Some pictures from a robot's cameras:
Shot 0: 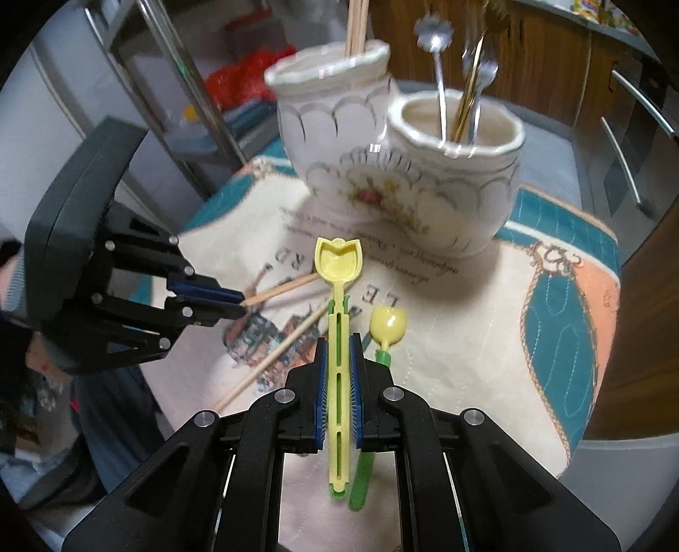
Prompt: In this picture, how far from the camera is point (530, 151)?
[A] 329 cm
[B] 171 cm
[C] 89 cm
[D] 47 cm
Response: [C]

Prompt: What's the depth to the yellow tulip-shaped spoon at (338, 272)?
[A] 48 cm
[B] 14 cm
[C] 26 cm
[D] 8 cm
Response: [B]

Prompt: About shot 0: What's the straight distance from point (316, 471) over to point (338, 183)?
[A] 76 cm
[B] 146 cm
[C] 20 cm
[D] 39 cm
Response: [C]

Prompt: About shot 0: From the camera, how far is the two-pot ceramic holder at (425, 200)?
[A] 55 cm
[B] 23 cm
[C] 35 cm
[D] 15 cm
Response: [D]

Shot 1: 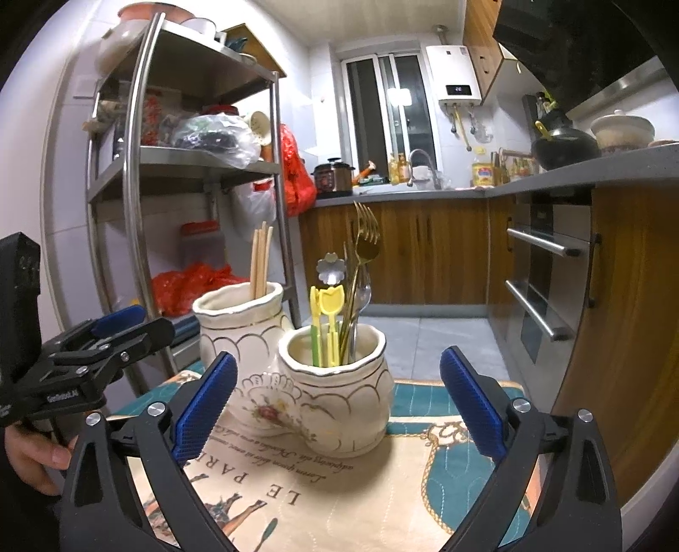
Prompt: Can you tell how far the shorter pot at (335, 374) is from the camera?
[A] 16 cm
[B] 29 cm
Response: [A]

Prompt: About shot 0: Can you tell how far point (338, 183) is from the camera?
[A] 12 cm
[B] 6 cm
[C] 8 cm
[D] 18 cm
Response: [D]

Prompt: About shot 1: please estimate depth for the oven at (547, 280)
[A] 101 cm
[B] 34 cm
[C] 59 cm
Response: [C]

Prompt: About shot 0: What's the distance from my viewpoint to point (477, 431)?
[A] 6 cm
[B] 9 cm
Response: [A]

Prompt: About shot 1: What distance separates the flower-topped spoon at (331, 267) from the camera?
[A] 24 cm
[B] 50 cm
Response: [A]

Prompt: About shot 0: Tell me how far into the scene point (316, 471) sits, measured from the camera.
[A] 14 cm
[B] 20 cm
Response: [A]

